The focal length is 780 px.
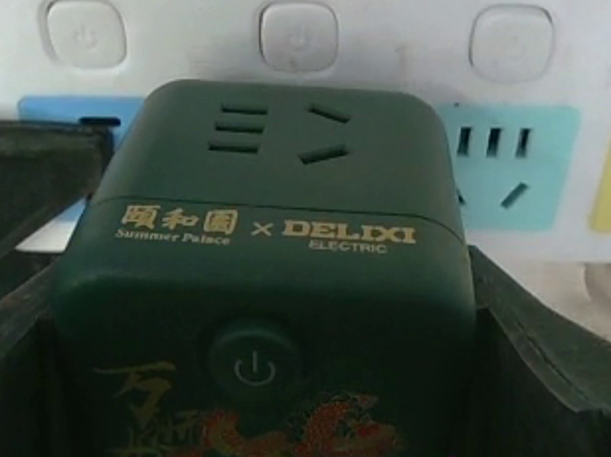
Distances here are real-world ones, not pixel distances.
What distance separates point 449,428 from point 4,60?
0.109 metres

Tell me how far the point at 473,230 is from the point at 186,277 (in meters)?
0.096

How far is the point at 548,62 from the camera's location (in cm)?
15.4

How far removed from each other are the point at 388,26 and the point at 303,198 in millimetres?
52

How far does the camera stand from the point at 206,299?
106 mm

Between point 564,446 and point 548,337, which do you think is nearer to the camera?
point 564,446

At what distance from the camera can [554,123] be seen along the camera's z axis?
163 mm

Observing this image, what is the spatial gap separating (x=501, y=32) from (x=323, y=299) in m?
0.075

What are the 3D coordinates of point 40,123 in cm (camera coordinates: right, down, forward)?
(-5.6, -2.2, 16.2)

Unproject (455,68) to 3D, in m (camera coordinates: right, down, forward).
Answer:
(0.031, -0.033, 0.156)

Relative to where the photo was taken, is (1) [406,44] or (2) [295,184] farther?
(1) [406,44]

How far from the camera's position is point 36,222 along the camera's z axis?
17.2 centimetres

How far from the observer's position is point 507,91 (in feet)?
0.521

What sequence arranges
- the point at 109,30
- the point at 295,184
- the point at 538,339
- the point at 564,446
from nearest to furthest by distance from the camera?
the point at 564,446, the point at 538,339, the point at 295,184, the point at 109,30

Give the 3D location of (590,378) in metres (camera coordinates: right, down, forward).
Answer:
(0.029, 0.015, 0.082)

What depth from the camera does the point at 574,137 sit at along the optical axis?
16.5cm

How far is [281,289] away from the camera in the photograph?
10.6 cm

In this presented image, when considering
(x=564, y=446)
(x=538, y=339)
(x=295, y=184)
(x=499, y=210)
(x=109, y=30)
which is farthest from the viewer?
(x=499, y=210)

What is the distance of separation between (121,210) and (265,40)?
0.187ft

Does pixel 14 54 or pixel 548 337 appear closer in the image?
pixel 548 337

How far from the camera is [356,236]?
0.112 metres

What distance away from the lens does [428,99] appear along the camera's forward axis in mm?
161
